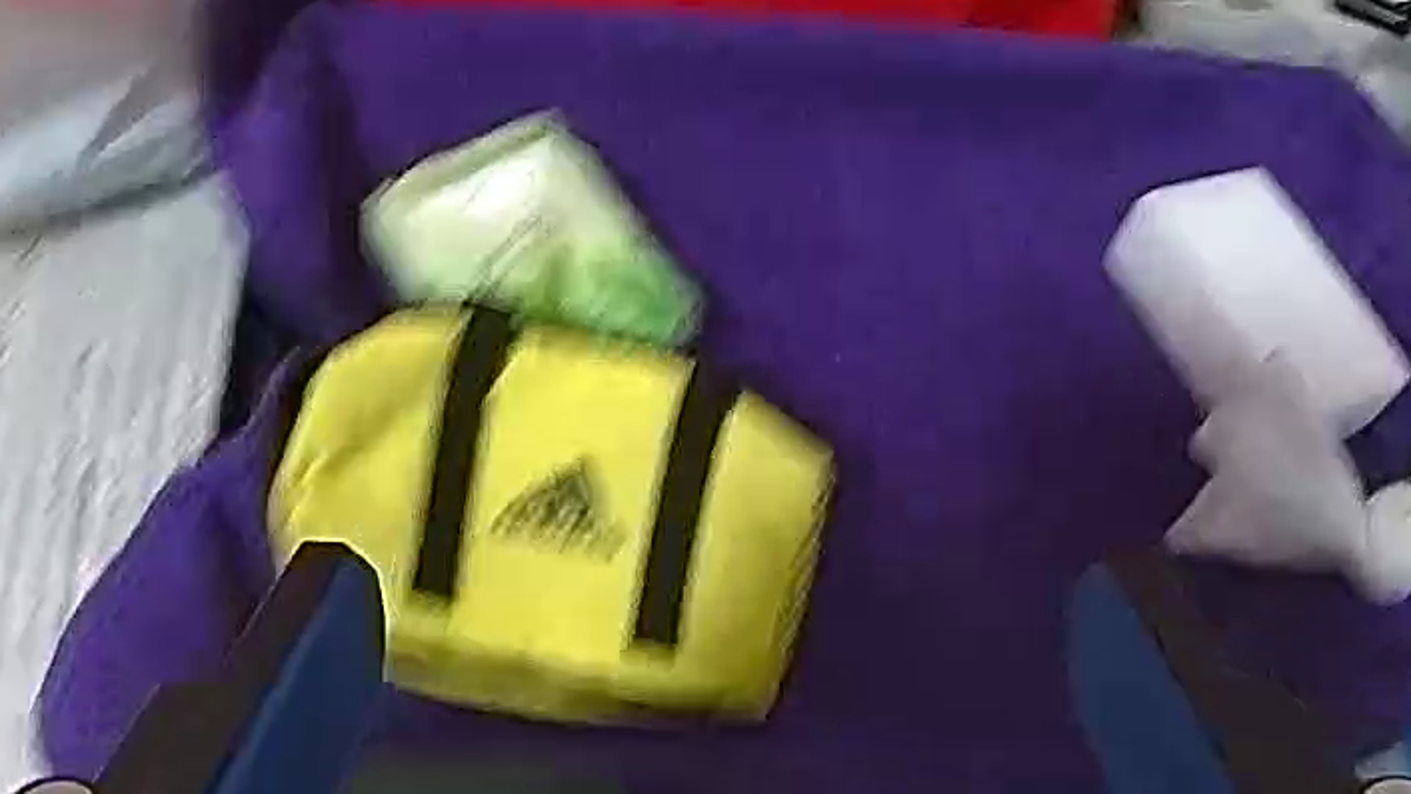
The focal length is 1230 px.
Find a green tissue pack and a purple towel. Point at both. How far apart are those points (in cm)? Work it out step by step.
Green tissue pack: pixel (530, 241), depth ≈ 29.3 cm
Purple towel: pixel (910, 261), depth ≈ 33.5 cm
Difference across the image ≈ 9.7 cm
Depth difference = 33.5 - 29.3 = 4.2 cm
Distance = √(difference across the image² + depth difference²) = √(9.7² + 4.2²) = 10.6 cm
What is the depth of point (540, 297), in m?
0.28
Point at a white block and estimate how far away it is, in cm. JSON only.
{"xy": [1250, 301], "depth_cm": 30.3}
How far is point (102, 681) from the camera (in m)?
0.20
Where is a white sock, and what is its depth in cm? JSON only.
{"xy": [1310, 501], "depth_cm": 27.1}
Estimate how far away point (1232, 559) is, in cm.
28.3
